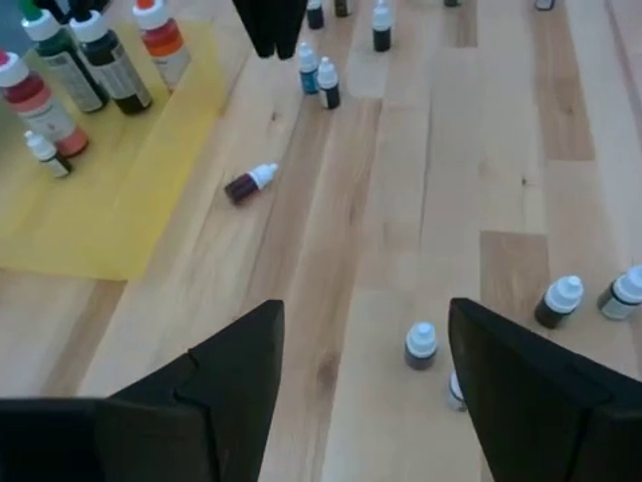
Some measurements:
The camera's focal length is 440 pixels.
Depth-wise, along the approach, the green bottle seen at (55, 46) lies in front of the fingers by 34.3 centimeters.
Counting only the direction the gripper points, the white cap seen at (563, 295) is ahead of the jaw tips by 12.5 centimeters.
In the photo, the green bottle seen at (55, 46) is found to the left of the gripper.
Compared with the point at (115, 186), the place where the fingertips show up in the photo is lower.
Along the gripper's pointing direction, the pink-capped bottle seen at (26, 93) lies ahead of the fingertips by 29.1 centimeters.
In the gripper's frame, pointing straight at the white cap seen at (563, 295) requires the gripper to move down.
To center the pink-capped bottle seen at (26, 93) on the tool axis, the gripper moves 27.1 centimeters left and 5.3 centimeters up.
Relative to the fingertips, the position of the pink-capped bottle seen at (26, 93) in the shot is higher.
